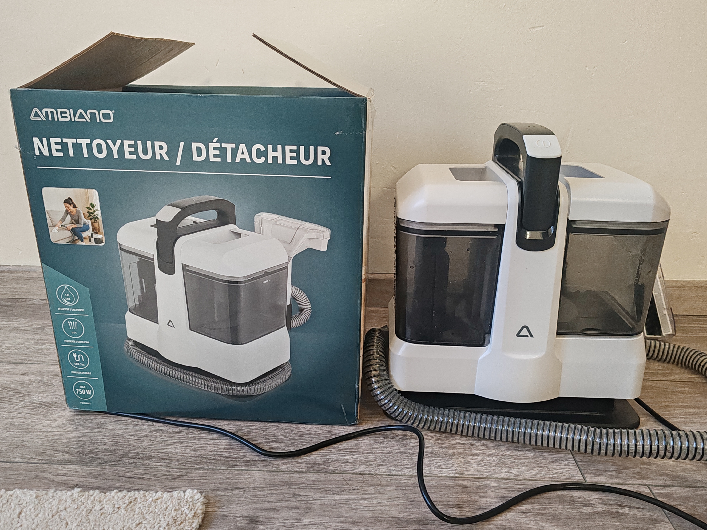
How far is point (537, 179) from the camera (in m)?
0.667
